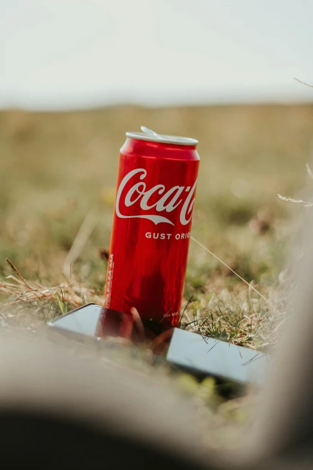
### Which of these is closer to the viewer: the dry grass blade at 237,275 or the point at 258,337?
point at 258,337

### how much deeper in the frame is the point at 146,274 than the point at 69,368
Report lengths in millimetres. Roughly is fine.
199

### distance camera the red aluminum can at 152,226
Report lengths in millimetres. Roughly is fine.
504

